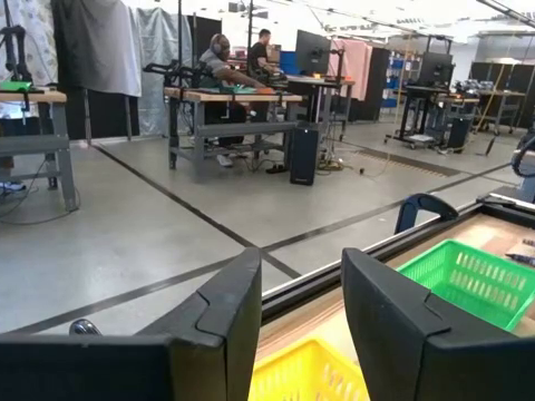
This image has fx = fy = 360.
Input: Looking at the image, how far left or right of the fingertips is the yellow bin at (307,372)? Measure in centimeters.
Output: right: 1.4cm
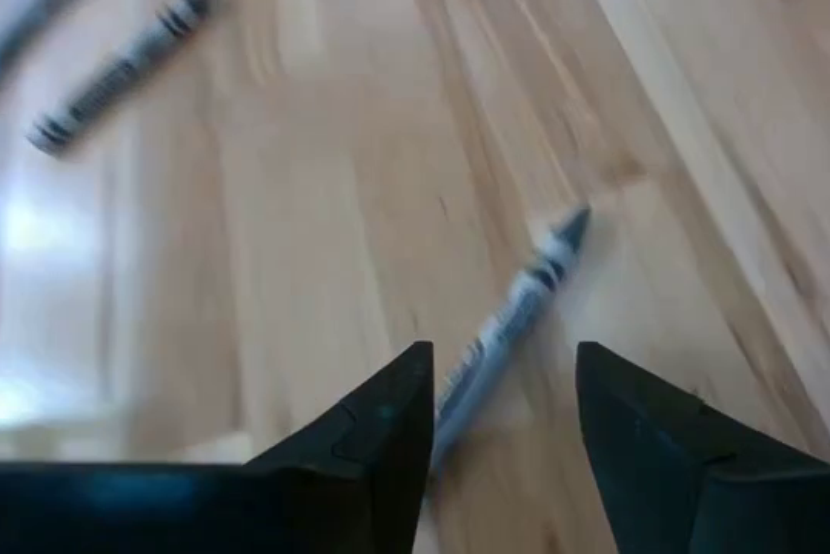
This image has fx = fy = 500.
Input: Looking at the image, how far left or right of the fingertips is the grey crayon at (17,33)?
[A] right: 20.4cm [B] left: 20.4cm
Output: B
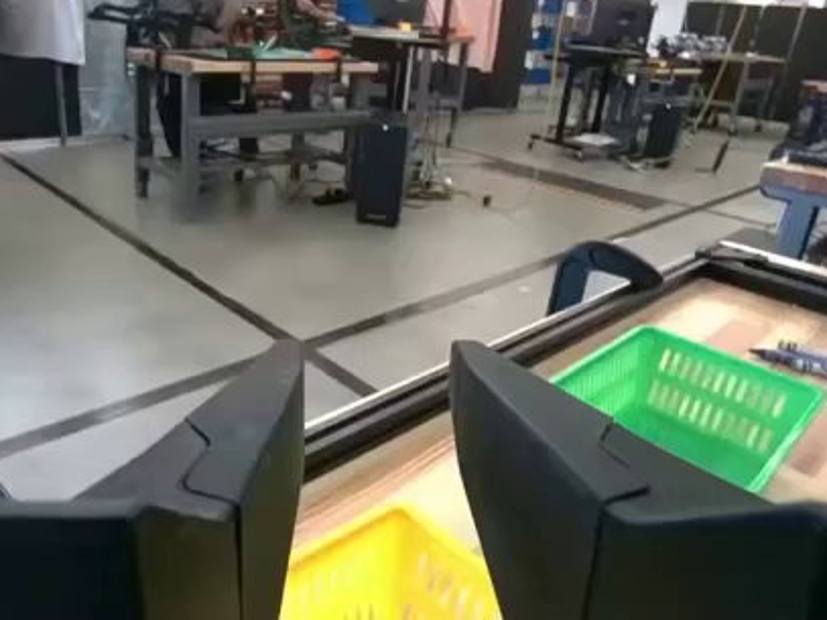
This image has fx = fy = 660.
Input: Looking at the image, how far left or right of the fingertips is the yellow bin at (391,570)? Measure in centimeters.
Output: right: 1.6cm
